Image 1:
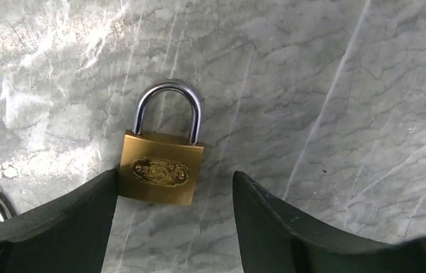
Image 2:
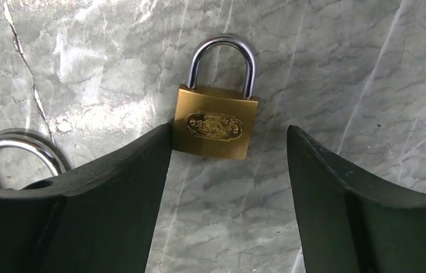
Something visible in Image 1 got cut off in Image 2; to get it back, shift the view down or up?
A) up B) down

A) up

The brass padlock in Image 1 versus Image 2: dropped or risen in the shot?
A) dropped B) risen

A) dropped

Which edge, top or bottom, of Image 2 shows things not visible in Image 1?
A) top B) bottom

B) bottom

